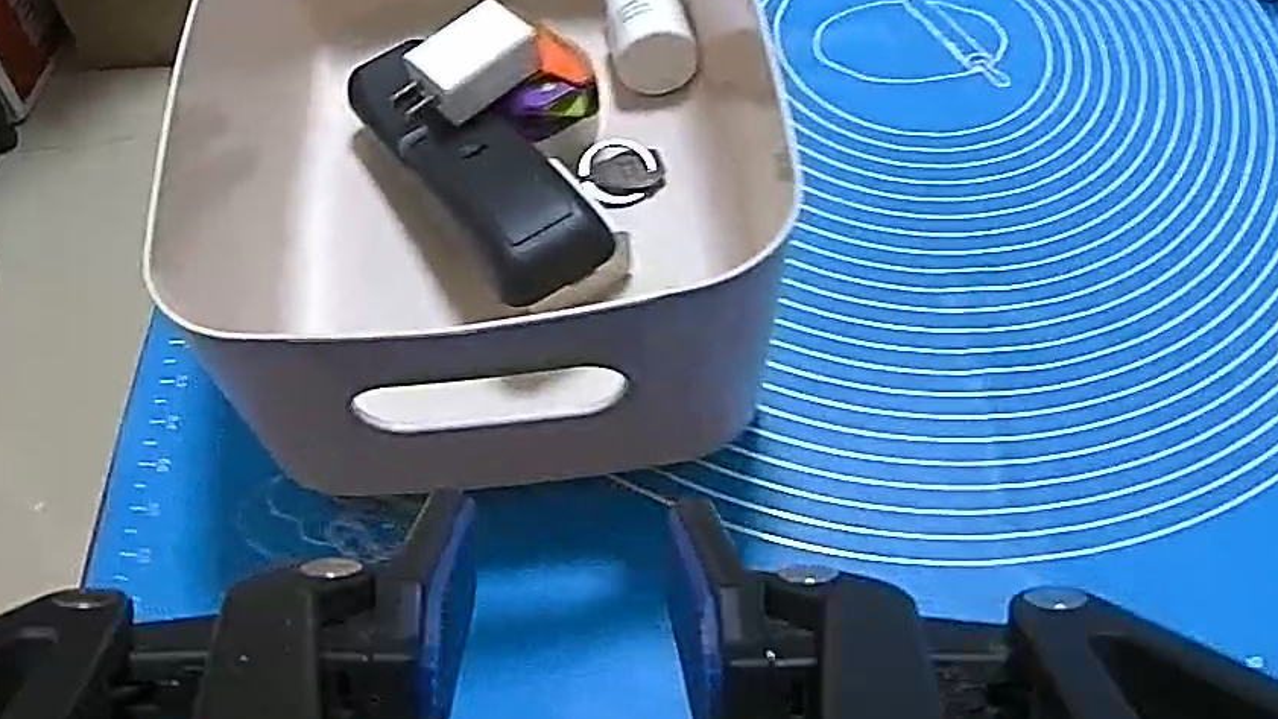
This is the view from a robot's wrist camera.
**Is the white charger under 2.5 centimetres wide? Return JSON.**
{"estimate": false}

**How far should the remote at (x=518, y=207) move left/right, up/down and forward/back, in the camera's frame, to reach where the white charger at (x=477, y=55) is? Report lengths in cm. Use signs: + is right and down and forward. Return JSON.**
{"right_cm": -1.9, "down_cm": -6.5, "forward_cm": 4.0}

